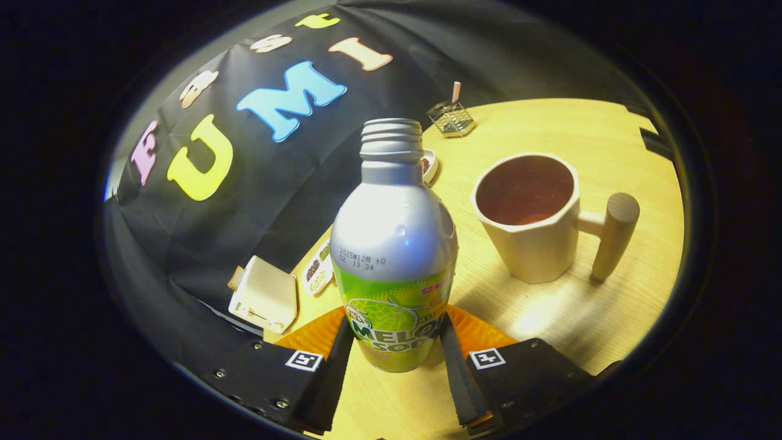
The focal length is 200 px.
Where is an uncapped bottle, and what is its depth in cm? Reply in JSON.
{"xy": [394, 244], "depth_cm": 7.3}
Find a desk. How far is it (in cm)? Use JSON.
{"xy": [550, 318], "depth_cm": 12.1}
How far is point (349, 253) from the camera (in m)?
0.078
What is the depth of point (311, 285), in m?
0.407
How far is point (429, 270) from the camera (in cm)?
7.7
